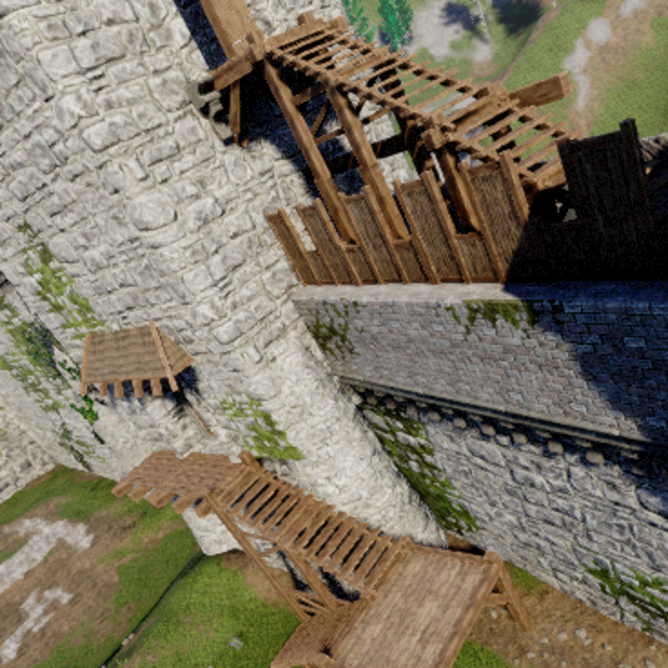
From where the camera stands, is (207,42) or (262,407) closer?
(262,407)

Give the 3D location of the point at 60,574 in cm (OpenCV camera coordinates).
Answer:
(-1378, 1258, 3133)

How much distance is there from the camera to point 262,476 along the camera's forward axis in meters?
18.2

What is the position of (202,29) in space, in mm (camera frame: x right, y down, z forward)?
(-4007, -9712, 21343)

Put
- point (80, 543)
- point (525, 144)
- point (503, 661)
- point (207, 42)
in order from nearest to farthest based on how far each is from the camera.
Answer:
point (525, 144)
point (503, 661)
point (207, 42)
point (80, 543)

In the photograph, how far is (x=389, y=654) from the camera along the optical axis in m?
13.0

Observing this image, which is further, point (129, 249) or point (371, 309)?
point (129, 249)

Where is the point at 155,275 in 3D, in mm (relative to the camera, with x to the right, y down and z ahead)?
(-4291, -1338, 15756)

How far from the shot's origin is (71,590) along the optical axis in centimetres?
2957

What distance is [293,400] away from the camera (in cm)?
1631

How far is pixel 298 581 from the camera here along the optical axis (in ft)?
67.9

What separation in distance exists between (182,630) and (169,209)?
1532cm

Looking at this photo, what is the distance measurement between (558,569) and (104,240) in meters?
14.7

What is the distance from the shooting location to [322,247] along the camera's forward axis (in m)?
15.2

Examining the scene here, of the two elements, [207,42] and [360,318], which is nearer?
[360,318]

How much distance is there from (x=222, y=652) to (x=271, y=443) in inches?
347

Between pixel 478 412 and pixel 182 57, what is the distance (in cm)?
1093

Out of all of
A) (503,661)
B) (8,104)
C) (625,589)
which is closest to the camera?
(625,589)

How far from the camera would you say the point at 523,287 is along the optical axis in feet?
32.3

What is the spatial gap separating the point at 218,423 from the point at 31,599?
19621mm

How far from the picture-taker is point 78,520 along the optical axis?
3548cm

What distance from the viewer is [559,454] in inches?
459

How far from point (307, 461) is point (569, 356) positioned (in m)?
9.67
